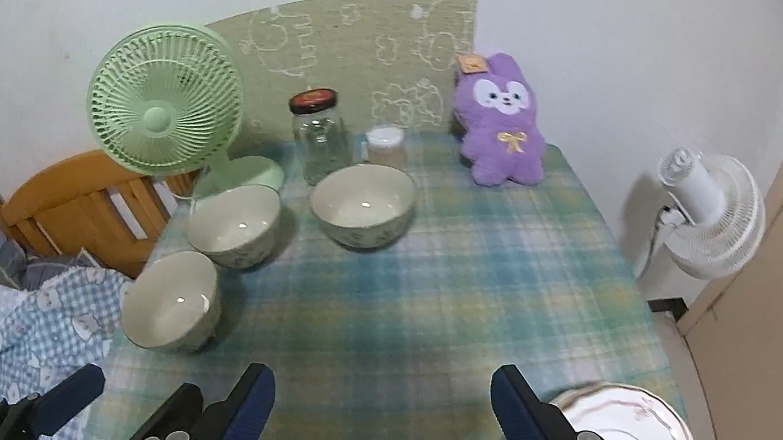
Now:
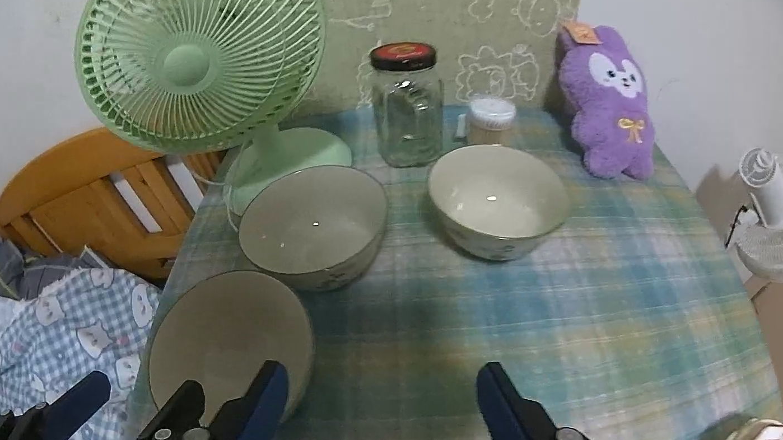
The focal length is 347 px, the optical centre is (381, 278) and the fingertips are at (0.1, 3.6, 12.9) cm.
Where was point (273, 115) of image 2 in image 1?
[217, 150]
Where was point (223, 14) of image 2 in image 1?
[178, 86]
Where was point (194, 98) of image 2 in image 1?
[163, 140]
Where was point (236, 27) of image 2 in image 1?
[186, 94]
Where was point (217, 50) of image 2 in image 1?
[175, 110]
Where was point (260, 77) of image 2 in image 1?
[204, 126]
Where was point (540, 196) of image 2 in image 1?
[402, 201]
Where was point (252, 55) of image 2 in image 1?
[198, 112]
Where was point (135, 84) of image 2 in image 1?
[126, 129]
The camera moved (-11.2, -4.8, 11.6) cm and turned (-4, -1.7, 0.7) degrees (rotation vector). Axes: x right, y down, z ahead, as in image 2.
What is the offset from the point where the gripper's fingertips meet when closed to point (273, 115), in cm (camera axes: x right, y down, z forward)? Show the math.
Same point in image 1: (217, 150)
Lens distortion: too large to triangulate
Depth by eye ~ 27.7 cm
Right of the camera ~ -9.8 cm
Down from the camera ~ -14.8 cm
Offset = (right, down, depth) - fingertips = (-9.8, -14.8, 27.7) - (0.1, 3.6, 12.9) = (-9.9, -18.4, 14.8) cm
Would closing now pinch that exact spot? no
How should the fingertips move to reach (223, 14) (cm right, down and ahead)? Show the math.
Same point in image 1: (178, 86)
Lens distortion: too large to triangulate
Depth by eye ~ 16.8 cm
Right of the camera ~ -10.9 cm
Down from the camera ~ -18.3 cm
Offset = (right, down, depth) - fingertips = (-10.9, -18.3, 16.8) - (0.1, 3.6, 12.9) = (-11.0, -21.9, 3.9) cm
Would closing now pinch that exact spot? no
